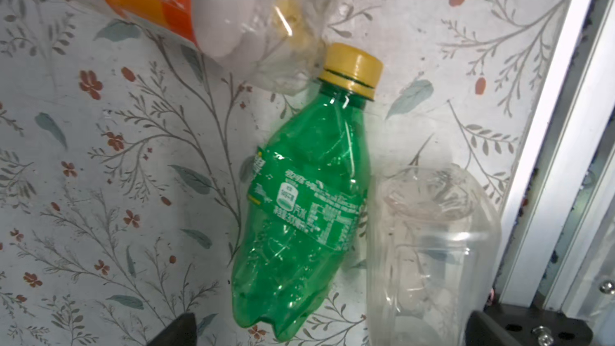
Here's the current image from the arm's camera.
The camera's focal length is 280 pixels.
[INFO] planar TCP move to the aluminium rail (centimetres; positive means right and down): [14.0, -3.3]
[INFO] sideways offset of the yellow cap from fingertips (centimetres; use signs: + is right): 1.1
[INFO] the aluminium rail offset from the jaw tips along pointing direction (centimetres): 8.6
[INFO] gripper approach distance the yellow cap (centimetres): 7.4
